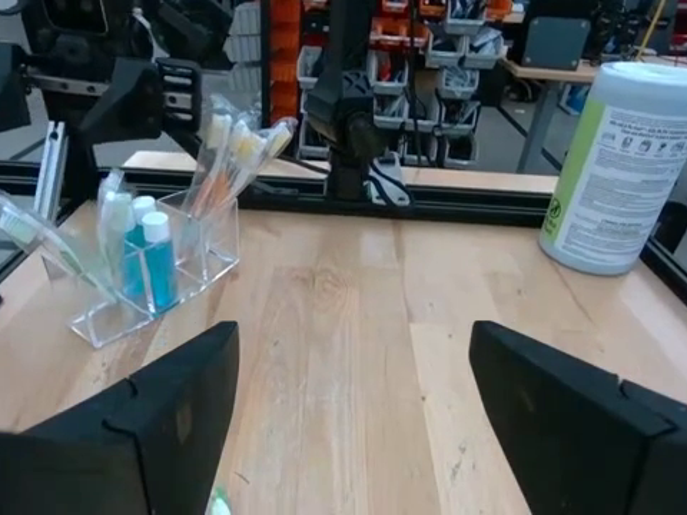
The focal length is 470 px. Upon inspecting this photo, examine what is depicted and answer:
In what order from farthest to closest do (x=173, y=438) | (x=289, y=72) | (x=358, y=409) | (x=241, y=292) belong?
(x=289, y=72) → (x=241, y=292) → (x=358, y=409) → (x=173, y=438)

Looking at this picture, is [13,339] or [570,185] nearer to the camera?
[13,339]

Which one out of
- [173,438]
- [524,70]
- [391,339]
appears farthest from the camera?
[524,70]

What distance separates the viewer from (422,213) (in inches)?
24.65

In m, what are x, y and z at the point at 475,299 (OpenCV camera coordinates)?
(0.137, 0.044, 0.492)

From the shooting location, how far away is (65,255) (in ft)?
1.071

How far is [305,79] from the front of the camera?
2.199m

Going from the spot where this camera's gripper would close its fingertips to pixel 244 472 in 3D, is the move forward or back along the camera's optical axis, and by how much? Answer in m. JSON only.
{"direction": "forward", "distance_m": 0.195}

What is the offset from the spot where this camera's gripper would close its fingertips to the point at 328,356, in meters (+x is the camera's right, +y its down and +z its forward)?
(-0.016, 0.068, 0.293)

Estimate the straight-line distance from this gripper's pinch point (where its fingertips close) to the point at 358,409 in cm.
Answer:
26.9

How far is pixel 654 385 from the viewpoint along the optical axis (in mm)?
410

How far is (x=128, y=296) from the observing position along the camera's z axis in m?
0.412

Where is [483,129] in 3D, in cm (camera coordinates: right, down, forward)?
(102.8, -95.1, 350.6)

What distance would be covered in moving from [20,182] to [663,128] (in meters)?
0.761

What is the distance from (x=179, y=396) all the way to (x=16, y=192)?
0.694 m

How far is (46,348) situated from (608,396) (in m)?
0.433

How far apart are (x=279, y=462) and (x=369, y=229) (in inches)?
13.61

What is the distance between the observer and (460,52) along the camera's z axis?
1955 millimetres

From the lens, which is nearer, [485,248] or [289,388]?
[289,388]

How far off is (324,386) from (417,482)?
0.101 m

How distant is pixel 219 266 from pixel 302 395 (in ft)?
0.633

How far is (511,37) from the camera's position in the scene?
206.2cm

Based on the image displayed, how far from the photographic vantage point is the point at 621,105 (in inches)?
18.26

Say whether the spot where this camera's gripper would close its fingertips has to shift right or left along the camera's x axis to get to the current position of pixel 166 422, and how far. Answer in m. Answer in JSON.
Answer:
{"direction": "left", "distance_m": 0.028}

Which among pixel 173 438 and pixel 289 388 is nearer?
pixel 173 438

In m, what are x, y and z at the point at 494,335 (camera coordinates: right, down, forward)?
(0.031, 0.016, 0.097)

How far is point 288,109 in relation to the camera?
97.68 inches
